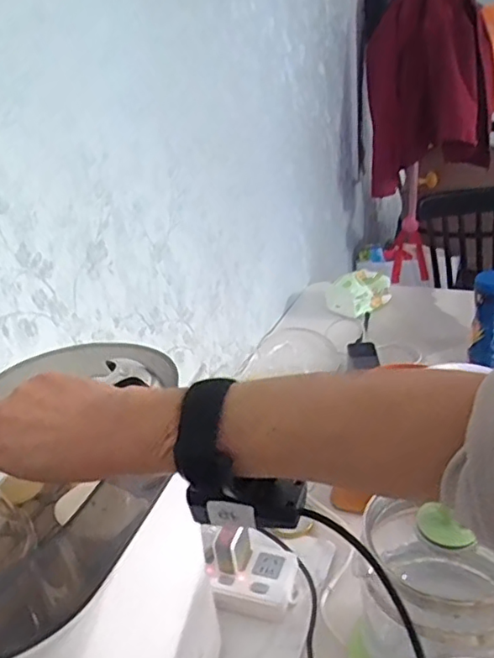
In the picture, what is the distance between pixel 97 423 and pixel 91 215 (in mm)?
440

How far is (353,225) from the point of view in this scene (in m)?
1.972

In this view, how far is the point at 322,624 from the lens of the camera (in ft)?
2.075

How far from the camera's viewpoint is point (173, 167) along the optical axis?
0.883m

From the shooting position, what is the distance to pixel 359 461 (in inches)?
11.50

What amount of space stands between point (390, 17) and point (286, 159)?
614mm

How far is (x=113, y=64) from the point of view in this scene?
0.719 m

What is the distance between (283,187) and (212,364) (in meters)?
0.459

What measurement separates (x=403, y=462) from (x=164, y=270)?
647 mm

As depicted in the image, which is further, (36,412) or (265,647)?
(265,647)

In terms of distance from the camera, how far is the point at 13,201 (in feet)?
1.993

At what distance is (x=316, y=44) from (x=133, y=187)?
0.839 metres

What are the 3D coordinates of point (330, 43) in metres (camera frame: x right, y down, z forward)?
(0.219, -0.750, 1.510)

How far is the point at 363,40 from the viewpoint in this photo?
1630 mm

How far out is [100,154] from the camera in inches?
28.39

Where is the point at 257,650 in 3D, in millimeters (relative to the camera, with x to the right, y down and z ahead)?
(11, 346, 632)

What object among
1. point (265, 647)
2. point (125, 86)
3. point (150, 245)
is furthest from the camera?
point (150, 245)

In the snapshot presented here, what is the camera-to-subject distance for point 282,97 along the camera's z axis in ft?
4.031

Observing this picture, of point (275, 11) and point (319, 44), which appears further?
point (319, 44)

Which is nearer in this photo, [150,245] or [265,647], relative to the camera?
[265,647]

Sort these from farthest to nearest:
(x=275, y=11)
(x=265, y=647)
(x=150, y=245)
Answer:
(x=275, y=11) > (x=150, y=245) > (x=265, y=647)

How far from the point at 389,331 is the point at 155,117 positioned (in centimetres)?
73.8

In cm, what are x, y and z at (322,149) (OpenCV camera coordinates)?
(19.6, -46.7, 150.4)
